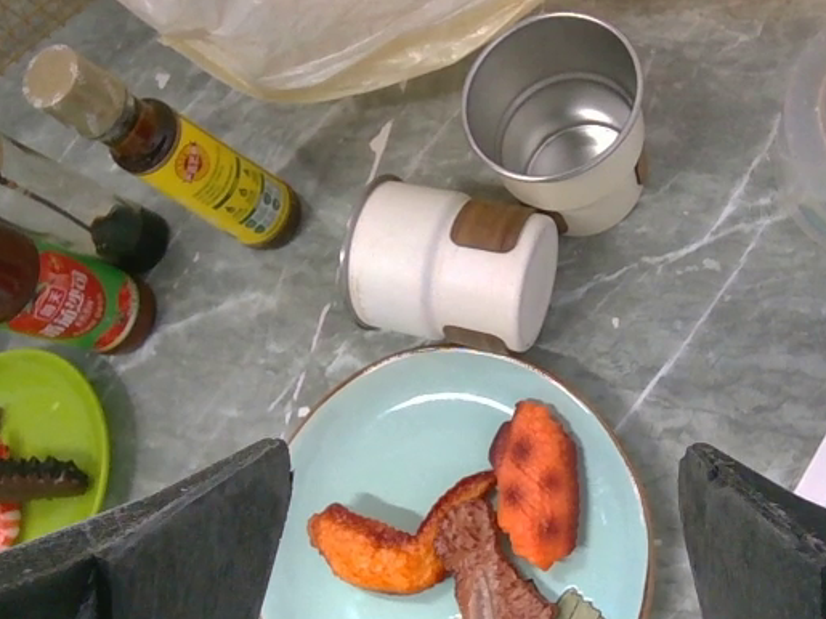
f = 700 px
### From the small bottle near (164, 148), in which camera directions and by how much does the blue plate near (390, 440) lie? Left/right, up/down, forward/back please. Answer in centimeters. Count left and up and forward as positive. Answer in JSON.
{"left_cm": -9.7, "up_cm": -13.8, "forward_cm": 4.3}

### width of the small bottle less than 5 cm? Answer in JSON.
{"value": true}

